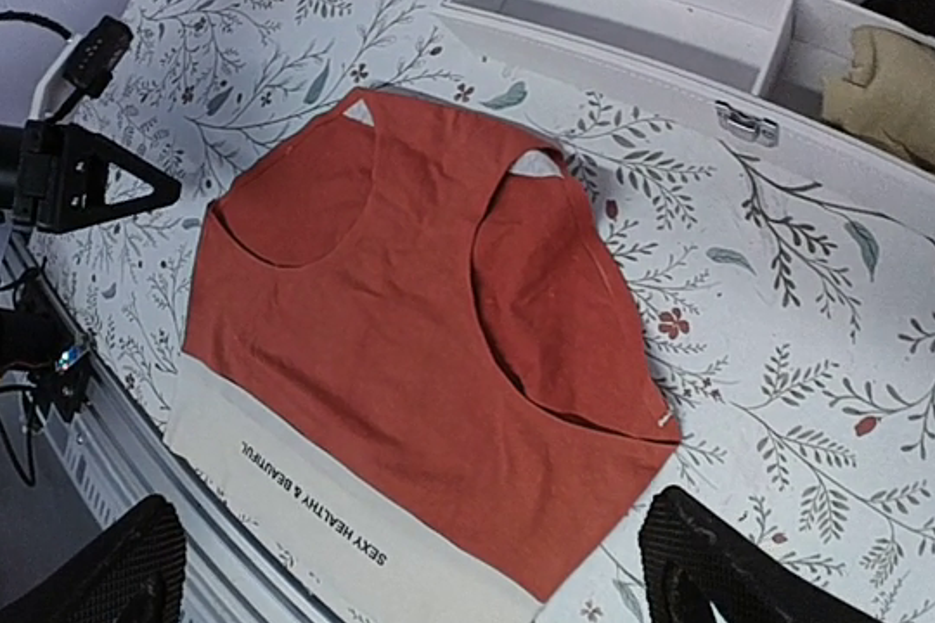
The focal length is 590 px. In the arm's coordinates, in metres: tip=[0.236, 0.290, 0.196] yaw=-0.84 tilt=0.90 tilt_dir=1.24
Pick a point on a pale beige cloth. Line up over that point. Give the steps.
Pale beige cloth: pixel (896, 94)
Going straight down, the gripper lands at: (627, 445)
Gap right in the picture ≈ 0.136 m
Gap up in the picture ≈ 0.114 m
Picture right, in the arm's axes = (cos(yaw), sin(yaw)) = (cos(-0.84), sin(-0.84)) = (0.667, -0.745)
Picture up, in the arm's axes = (-sin(yaw), cos(yaw)) = (0.745, 0.667)
Move = gap right × picture right + gap up × picture up = 0.136 × (0.667, -0.745) + 0.114 × (0.745, 0.667) = (0.176, -0.025) m
Target = tip + move = (0.236, 0.290) + (0.176, -0.025) = (0.412, 0.265) m
Length of the move = √(0.176² + (-0.025)²) = 0.178 m
Lined up already (within 0.02 m)? 0.178 ≥ 0.02, so no
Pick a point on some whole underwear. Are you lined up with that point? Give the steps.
Whole underwear: pixel (419, 336)
Going straight down, the gripper lands at: (627, 445)
Gap right in the picture ≈ -0.105 m
Gap up in the picture ≈ 0.062 m
Picture right, in the arm's axes = (cos(yaw), sin(yaw)) = (cos(-0.84), sin(-0.84)) = (0.667, -0.745)
Picture up, in the arm's axes = (-sin(yaw), cos(yaw)) = (0.745, 0.667)
Move = gap right × picture right + gap up × picture up = -0.105 × (0.667, -0.745) + 0.062 × (0.745, 0.667) = (-0.024, 0.120) m
Target = tip + move = (0.236, 0.290) + (-0.024, 0.120) = (0.212, 0.410) m
Length of the move = √((-0.024)² + 0.120²) = 0.122 m
Lined up (within 0.02 m)? 0.122 ≥ 0.02, so no
